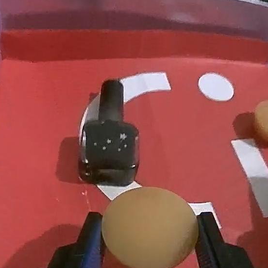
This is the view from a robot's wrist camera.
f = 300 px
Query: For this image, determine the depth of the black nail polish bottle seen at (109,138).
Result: 6.8 in
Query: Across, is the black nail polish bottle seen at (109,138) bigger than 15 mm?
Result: Yes
